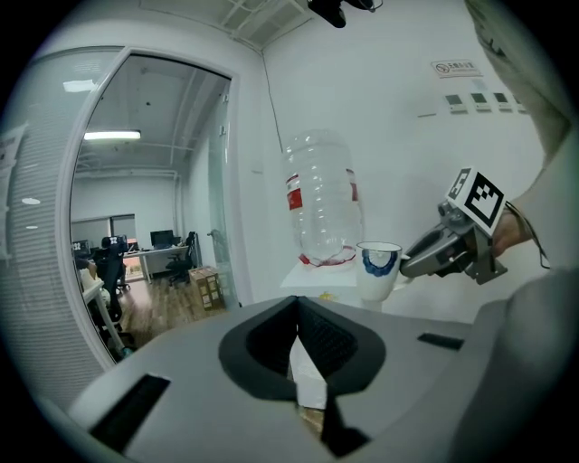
nearest pick (the point at x=195, y=219, the cup seen at x=377, y=270) = the cup seen at x=377, y=270
nearer to lens (the point at x=365, y=207 / the point at x=368, y=271) = the point at x=368, y=271
the point at x=328, y=146 observed depth = 35.8 centimetres
